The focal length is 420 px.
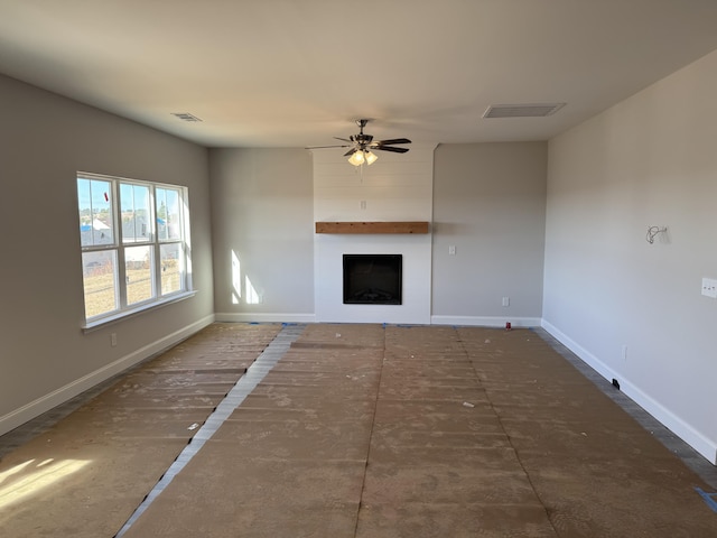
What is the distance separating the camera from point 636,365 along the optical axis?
3.49m

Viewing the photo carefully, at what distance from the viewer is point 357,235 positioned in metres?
5.96

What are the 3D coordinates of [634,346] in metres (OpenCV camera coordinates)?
(2.30, 0.65, 3.52)

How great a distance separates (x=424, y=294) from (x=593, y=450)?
134 inches

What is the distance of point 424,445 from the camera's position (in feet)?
9.07

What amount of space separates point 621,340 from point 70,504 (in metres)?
4.16

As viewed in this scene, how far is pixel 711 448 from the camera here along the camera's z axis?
2.60 meters

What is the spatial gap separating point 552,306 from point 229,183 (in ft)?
15.5

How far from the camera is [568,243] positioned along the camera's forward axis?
16.3 ft

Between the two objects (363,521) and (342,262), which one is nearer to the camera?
(363,521)

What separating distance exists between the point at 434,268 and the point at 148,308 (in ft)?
11.9

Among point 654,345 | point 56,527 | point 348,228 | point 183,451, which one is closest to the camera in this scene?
point 56,527

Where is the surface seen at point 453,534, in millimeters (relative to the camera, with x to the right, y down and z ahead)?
(444, 1242, 1981)

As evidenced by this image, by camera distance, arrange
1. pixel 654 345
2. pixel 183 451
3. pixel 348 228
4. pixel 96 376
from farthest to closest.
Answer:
pixel 348 228 → pixel 96 376 → pixel 654 345 → pixel 183 451

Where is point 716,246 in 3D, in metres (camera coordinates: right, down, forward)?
(2.21, -0.14, 2.61)

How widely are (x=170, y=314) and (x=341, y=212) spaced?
256cm

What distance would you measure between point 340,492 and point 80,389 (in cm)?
266

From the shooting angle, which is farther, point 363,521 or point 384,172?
point 384,172

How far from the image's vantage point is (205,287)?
234 inches

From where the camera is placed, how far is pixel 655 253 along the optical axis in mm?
3230

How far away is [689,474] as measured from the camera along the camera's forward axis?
246cm

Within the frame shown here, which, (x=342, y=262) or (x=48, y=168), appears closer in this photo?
(x=48, y=168)

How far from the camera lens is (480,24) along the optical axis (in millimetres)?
2197
